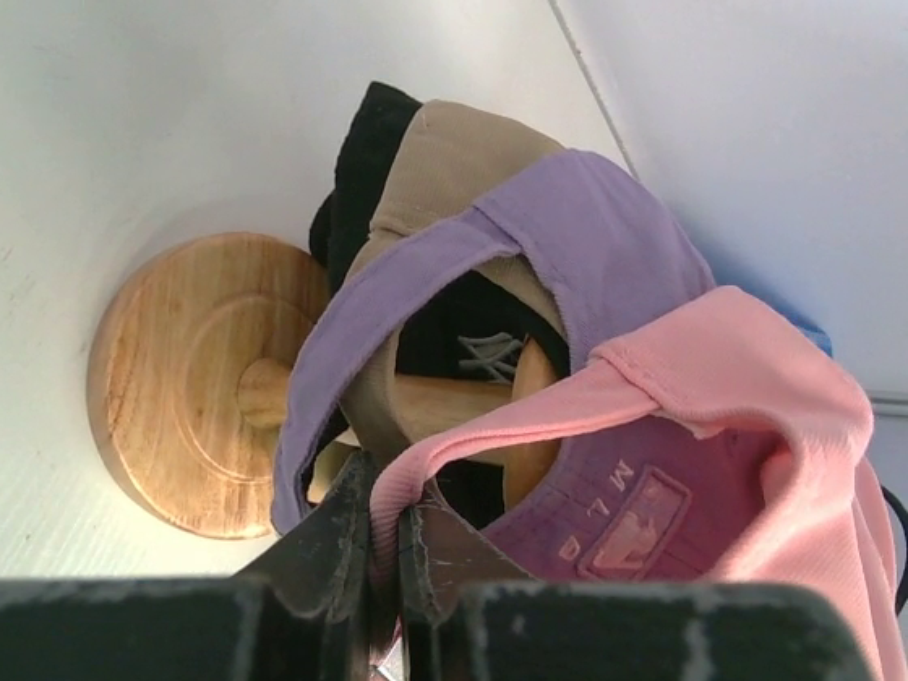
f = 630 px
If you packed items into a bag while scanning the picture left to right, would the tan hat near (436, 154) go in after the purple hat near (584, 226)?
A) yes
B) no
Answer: B
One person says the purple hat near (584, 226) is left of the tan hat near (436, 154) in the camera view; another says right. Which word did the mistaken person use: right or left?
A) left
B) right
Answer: A
